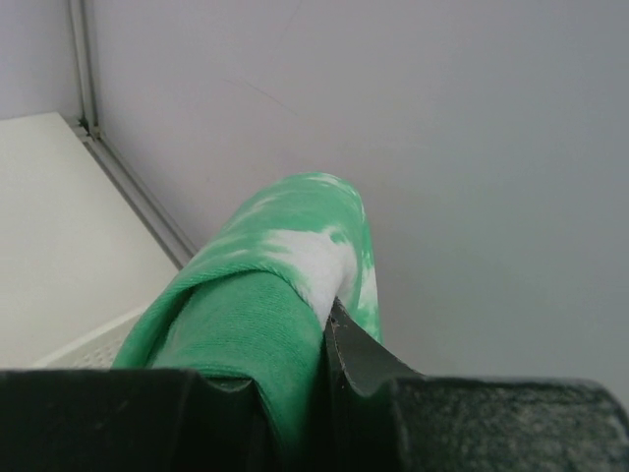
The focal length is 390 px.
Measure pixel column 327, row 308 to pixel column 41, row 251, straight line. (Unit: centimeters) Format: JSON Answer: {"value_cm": 56.3}
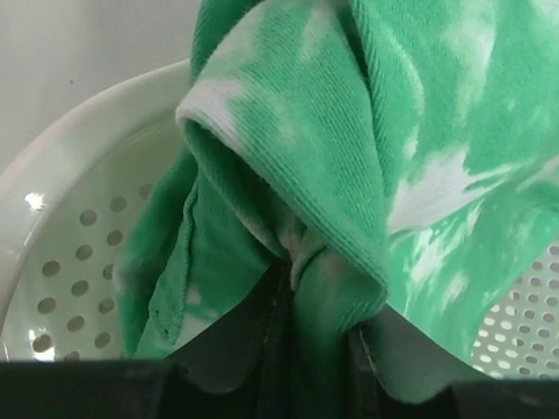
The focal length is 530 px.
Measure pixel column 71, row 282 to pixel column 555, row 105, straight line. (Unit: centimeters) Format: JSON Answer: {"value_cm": 14.4}
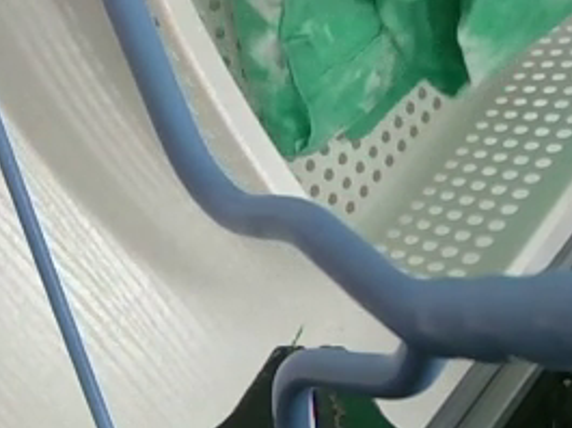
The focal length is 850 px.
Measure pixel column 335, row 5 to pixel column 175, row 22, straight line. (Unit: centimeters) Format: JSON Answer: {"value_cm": 9.1}
